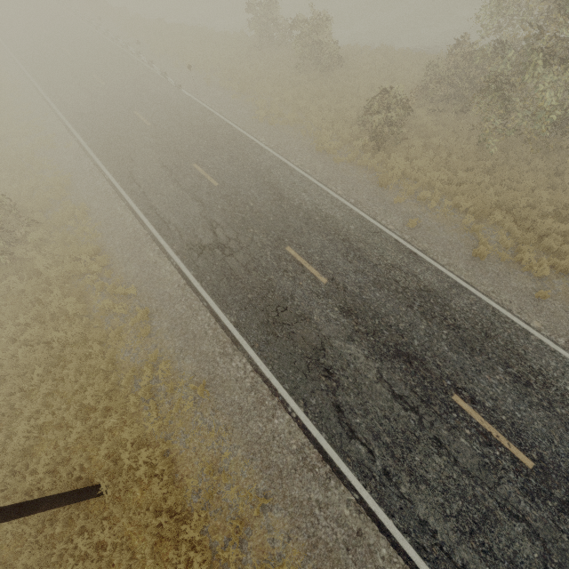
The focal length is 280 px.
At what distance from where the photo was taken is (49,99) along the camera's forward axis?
64.7ft

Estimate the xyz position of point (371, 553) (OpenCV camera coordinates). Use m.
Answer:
(2.06, 6.38, 6.75)

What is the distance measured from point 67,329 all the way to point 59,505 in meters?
5.85

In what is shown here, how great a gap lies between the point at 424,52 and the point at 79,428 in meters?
27.6

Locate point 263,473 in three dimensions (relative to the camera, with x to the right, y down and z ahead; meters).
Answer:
(-0.57, 5.13, 7.72)

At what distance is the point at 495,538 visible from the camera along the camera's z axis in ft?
21.5

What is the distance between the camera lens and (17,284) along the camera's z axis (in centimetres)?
1138

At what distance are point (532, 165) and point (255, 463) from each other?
16.9 meters

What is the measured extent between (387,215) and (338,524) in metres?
10.8

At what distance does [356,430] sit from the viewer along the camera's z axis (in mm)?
7918

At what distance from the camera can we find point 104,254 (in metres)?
12.2

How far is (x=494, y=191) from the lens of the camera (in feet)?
41.0

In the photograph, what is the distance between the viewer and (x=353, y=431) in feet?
26.0

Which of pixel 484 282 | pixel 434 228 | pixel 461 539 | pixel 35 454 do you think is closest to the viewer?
pixel 461 539

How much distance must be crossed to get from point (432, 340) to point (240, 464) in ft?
22.4

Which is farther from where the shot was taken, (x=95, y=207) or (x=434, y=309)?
(x=95, y=207)

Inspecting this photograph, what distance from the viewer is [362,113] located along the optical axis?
15078mm

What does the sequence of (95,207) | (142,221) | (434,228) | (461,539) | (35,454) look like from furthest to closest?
(95,207), (142,221), (434,228), (35,454), (461,539)

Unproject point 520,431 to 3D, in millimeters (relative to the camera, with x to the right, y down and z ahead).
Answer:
(6304, 3929, 7598)

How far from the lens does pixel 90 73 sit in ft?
69.5

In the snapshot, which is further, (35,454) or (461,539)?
(35,454)

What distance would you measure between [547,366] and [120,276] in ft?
49.3

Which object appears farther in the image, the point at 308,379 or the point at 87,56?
the point at 87,56
